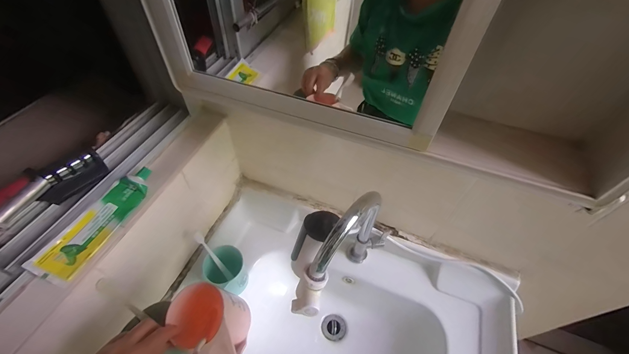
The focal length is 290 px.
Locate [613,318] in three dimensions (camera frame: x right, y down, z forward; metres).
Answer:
(1.352, 0.638, 1.296)

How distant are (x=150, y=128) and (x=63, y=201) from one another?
0.634 ft

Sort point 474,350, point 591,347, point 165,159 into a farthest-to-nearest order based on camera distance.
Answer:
1. point 591,347
2. point 474,350
3. point 165,159

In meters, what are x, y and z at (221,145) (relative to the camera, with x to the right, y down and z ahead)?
(-0.210, -0.070, 0.649)

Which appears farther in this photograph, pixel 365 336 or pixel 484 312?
pixel 365 336

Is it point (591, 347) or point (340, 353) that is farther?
point (591, 347)

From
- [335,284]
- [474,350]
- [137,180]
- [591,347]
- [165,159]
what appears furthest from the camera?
[591,347]

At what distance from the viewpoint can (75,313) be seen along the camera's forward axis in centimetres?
41.1

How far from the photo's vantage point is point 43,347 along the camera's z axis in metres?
0.38

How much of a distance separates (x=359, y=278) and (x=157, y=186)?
55.8cm

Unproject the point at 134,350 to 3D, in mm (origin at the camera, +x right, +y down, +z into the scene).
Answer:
(-205, 197, 326)

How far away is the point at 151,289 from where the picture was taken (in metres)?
0.54

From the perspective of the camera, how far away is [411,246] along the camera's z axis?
714 mm

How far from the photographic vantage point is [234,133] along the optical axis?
0.74m

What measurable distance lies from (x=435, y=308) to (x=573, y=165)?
1.523ft

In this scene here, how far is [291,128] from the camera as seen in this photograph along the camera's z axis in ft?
2.60

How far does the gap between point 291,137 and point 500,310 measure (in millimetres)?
656

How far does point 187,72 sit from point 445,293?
72.4cm

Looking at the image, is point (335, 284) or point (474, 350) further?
point (335, 284)

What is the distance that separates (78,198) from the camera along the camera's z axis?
1.523 feet

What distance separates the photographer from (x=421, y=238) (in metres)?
0.71

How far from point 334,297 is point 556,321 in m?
0.55

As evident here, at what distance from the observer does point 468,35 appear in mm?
253
